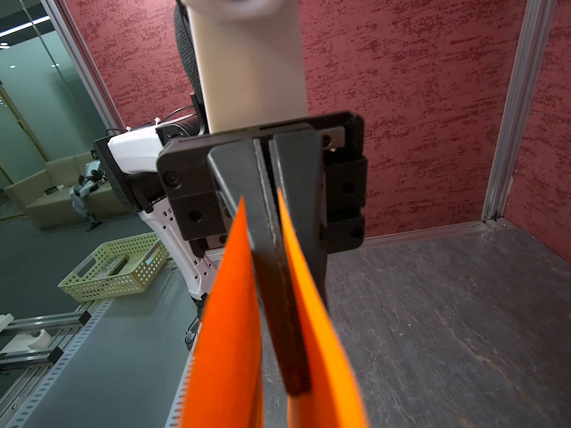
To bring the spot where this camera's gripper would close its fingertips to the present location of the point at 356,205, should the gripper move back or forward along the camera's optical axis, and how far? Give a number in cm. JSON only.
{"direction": "forward", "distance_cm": 3.5}

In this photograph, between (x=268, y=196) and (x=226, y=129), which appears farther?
(x=226, y=129)

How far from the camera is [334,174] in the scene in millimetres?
123

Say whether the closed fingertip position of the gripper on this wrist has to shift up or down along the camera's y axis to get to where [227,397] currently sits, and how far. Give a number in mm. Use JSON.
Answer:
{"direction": "up", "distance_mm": 18}

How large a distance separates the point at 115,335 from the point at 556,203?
112.5 centimetres

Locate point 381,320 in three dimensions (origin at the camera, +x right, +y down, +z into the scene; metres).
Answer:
(0.204, 0.212, 0.529)

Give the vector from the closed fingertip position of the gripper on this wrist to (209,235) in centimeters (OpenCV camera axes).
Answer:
(-3.6, -3.8, 2.9)

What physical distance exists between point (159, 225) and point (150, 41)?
43.2cm

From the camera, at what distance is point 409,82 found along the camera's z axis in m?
0.591

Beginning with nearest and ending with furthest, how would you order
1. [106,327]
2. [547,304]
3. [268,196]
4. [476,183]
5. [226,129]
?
[268,196], [226,129], [547,304], [106,327], [476,183]

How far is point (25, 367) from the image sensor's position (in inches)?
23.45

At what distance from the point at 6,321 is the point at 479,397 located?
1.201 metres

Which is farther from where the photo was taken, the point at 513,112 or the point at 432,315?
the point at 513,112

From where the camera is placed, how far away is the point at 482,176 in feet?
2.322

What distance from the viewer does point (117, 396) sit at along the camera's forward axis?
1.630ft

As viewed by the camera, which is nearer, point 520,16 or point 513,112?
point 520,16

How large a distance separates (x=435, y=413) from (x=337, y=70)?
0.651m

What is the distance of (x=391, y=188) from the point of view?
73.0 cm

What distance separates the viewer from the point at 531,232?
652mm

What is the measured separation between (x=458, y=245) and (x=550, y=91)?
0.363 metres

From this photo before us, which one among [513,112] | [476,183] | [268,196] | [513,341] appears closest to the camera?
[268,196]

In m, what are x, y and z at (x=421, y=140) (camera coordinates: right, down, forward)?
(0.363, -0.185, 0.661)

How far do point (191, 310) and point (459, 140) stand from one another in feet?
2.748

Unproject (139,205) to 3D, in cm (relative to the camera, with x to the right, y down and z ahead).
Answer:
(-25.3, -1.4, 40.2)

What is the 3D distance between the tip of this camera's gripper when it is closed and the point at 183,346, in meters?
0.580

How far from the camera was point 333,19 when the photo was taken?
0.530m

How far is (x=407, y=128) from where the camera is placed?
0.644m
